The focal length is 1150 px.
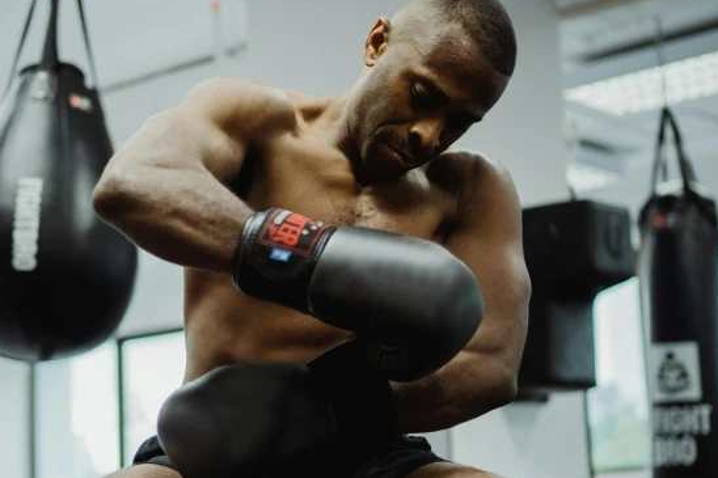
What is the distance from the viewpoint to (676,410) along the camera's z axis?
4571 millimetres

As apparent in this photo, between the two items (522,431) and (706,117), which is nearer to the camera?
(522,431)

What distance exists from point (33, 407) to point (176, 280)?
5.66 ft

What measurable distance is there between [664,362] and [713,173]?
122 inches

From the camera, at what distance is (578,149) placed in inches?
263

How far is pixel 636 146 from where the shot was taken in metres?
7.03

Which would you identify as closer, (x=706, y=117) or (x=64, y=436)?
(x=706, y=117)

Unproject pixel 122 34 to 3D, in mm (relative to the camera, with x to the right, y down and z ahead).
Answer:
(-1131, -978, 5497)

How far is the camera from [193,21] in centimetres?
536

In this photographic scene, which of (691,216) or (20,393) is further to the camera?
(20,393)

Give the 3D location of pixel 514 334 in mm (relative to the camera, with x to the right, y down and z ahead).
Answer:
(232, 143, 1727)

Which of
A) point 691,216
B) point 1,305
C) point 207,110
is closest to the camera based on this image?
point 207,110

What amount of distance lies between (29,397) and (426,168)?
8235mm

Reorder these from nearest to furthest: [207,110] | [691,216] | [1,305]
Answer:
[207,110] → [1,305] → [691,216]

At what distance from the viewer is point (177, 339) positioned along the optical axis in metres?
9.24

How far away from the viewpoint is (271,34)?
11.3 ft

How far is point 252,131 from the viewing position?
5.66ft

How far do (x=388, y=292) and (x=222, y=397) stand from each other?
25 cm

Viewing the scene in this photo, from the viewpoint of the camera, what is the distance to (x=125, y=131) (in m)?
6.31

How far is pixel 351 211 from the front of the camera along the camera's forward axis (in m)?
1.75

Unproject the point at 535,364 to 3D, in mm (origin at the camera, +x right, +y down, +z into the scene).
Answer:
(477, 341, 3134)

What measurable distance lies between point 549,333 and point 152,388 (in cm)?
656

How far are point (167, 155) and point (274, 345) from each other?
0.32 metres
